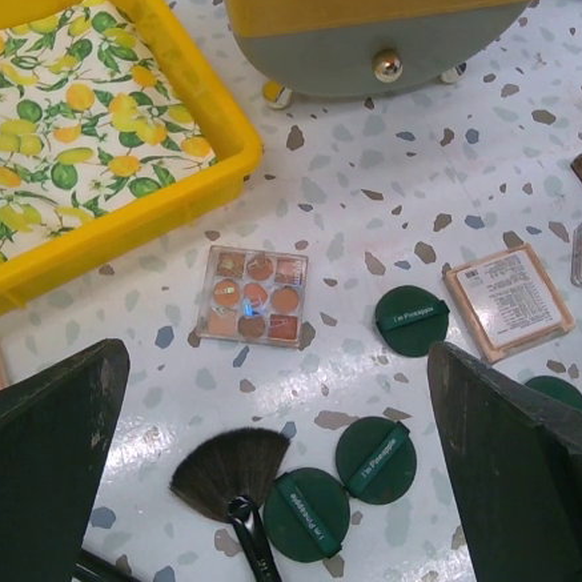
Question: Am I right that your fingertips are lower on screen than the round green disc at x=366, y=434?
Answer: no

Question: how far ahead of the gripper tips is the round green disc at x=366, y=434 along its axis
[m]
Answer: 0.060

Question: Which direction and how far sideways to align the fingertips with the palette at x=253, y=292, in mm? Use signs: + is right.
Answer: -27

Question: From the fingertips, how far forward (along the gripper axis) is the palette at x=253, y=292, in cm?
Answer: 14.8

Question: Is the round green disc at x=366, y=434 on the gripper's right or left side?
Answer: right

